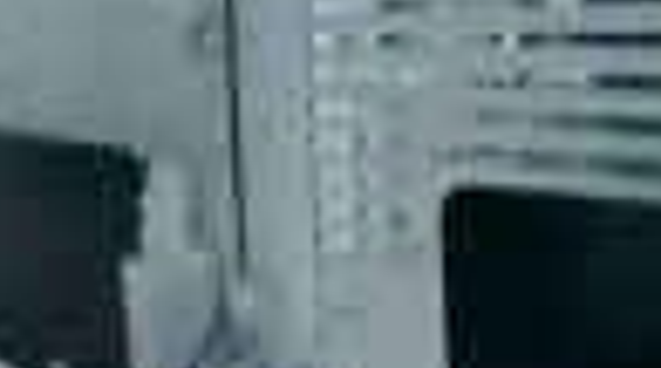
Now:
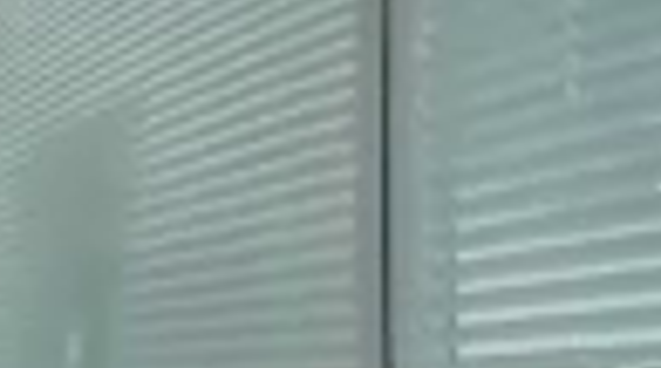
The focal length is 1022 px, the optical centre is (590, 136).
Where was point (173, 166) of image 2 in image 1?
out of view
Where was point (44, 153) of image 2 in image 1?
out of view
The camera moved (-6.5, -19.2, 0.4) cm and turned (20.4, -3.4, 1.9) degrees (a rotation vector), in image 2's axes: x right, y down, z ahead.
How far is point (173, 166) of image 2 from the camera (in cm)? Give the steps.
Same point in image 1: out of view, so can't triangulate
Depth by eye ≈ 92.1 cm
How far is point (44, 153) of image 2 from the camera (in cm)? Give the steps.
Same point in image 1: out of view, so can't triangulate
Depth by eye ≈ 112.0 cm
